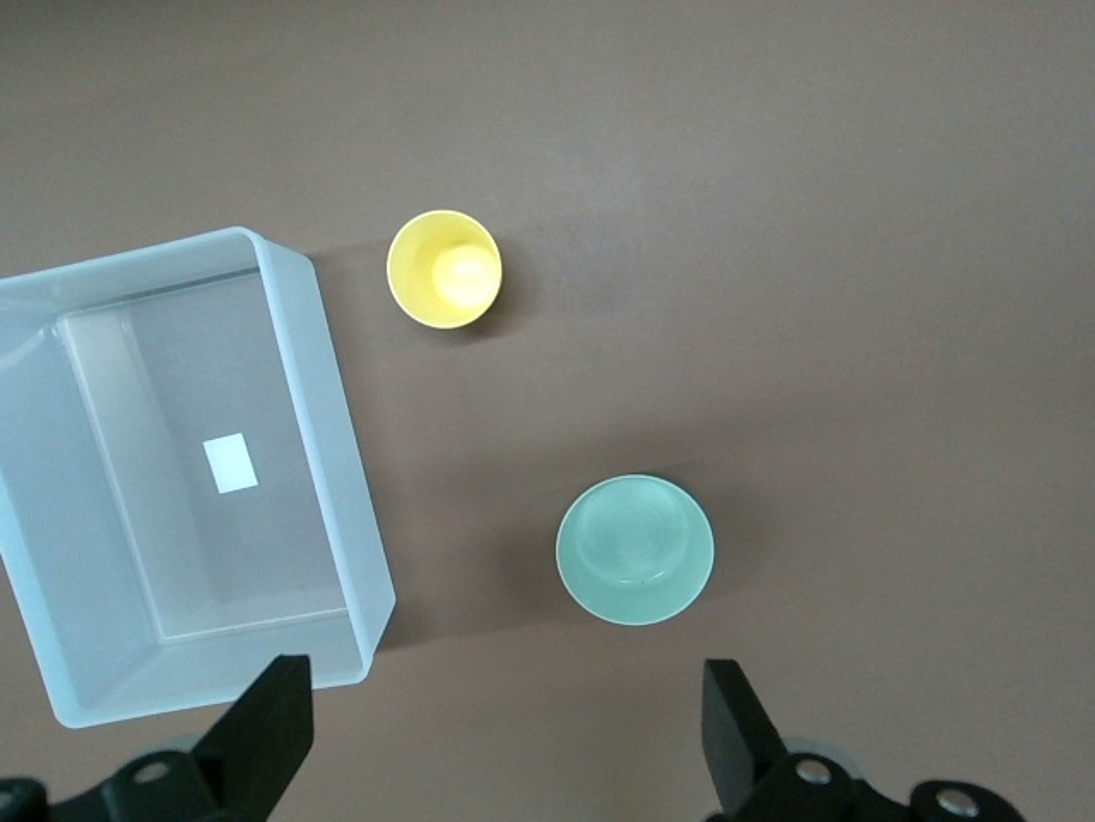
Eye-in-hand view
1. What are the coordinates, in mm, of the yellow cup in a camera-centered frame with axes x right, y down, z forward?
(-86, -126, 513)
